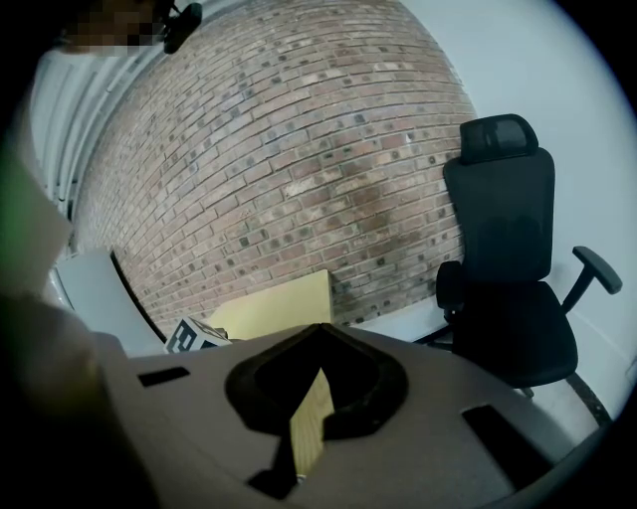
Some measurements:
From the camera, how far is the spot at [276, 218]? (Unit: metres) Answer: 0.587 metres
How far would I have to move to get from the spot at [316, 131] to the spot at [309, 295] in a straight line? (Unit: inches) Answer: 23.8 inches
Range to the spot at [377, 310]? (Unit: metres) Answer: 0.732 metres
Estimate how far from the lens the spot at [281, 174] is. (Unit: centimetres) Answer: 53.2 centimetres
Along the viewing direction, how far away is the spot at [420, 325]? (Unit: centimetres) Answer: 74.2 centimetres
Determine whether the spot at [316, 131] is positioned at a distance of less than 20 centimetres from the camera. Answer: No
